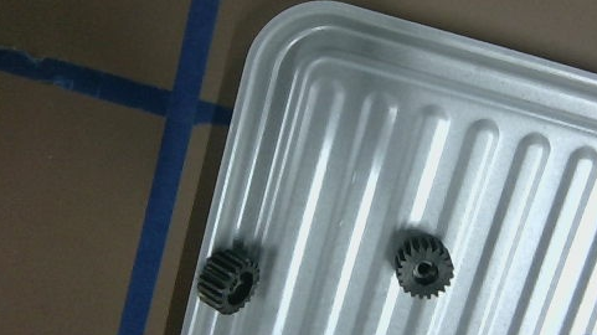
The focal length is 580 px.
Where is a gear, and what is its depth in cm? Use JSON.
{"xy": [425, 267], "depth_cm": 21.9}
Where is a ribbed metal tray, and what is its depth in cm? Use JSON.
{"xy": [596, 205], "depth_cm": 22.1}
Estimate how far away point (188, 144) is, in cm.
21.8
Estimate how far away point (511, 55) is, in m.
0.207
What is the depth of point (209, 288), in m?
0.209
